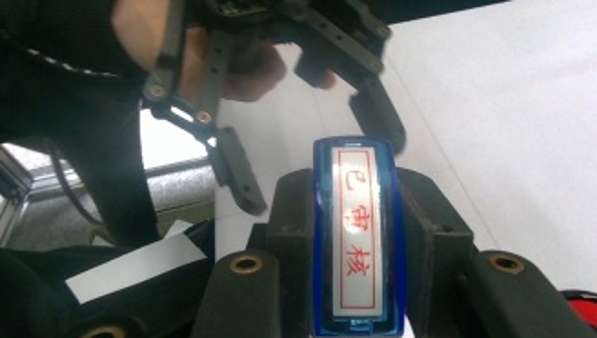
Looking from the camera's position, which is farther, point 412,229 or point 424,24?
point 424,24

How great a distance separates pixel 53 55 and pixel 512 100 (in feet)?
1.23

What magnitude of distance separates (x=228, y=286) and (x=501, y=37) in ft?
1.56

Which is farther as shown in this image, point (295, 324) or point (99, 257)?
point (99, 257)

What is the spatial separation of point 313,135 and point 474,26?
9.95 inches

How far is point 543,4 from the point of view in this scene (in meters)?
0.47

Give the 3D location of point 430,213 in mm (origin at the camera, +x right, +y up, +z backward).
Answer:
(27, -9, -79)

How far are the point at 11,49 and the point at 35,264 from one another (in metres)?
0.17

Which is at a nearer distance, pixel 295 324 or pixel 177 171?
pixel 295 324

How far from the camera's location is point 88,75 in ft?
0.89

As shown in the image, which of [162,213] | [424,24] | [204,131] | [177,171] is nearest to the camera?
[204,131]

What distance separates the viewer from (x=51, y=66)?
0.877 ft

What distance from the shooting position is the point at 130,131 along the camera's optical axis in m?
0.43

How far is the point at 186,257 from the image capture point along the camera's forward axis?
14.02 inches

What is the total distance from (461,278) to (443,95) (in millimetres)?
348

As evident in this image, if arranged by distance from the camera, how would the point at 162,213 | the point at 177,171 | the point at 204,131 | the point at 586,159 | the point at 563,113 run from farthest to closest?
the point at 177,171 > the point at 162,213 > the point at 563,113 > the point at 586,159 > the point at 204,131

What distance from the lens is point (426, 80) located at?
407 mm

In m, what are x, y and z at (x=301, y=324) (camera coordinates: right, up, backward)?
(0.001, -0.031, -0.077)

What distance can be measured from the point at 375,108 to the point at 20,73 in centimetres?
24.0

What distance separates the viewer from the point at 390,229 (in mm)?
82

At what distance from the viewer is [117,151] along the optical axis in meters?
0.43

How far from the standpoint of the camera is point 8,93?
11.08 inches

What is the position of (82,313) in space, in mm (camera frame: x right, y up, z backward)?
(-157, -106, -292)
